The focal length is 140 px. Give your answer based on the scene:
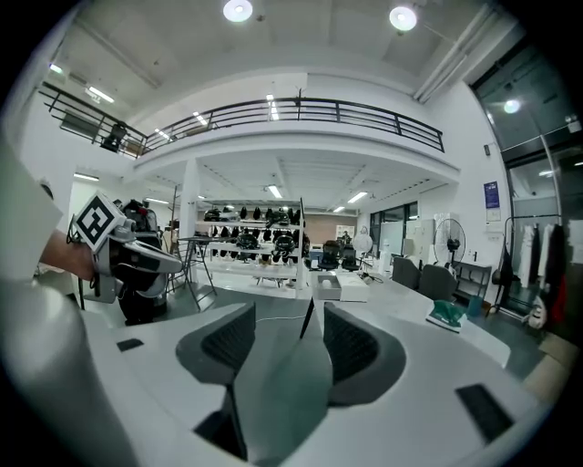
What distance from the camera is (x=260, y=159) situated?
8.602 feet

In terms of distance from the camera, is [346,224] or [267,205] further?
[346,224]

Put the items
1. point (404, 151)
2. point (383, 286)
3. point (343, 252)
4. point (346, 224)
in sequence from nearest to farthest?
point (383, 286)
point (404, 151)
point (343, 252)
point (346, 224)

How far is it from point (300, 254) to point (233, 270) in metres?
1.172

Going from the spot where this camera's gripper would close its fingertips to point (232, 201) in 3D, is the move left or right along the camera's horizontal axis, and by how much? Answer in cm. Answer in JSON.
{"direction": "left", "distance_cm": 101.1}

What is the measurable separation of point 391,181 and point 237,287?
14.935ft

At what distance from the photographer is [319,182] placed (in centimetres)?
385.4

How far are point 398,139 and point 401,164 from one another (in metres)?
0.438

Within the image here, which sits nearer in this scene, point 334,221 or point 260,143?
point 260,143

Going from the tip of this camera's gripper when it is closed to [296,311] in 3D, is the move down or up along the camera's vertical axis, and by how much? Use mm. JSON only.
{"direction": "down", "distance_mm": 947}

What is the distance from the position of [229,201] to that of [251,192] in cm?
267.6

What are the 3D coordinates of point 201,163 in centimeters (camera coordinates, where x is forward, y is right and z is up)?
(226.2, -174.7, 144.2)

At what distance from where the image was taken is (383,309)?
1.720 ft

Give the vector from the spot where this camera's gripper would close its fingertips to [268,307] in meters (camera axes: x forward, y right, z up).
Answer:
(1.647, -0.295, -0.920)

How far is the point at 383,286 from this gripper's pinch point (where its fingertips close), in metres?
0.990

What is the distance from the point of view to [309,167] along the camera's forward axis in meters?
2.974

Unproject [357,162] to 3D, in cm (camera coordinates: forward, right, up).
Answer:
(252.8, 141.2, 155.4)

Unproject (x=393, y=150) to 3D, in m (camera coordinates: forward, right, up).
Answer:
(1.755, 1.724, 1.428)

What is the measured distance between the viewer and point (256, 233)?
2.698 metres

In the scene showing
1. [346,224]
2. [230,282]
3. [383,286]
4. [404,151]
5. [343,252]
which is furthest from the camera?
[346,224]

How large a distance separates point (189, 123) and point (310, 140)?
2887 mm

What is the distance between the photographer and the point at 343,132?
1.730m

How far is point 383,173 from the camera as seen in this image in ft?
9.156

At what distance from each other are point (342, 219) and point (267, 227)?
14.456 ft

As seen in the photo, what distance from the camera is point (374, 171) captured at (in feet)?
9.080

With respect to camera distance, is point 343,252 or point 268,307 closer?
point 268,307

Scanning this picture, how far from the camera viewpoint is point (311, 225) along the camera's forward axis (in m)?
5.648
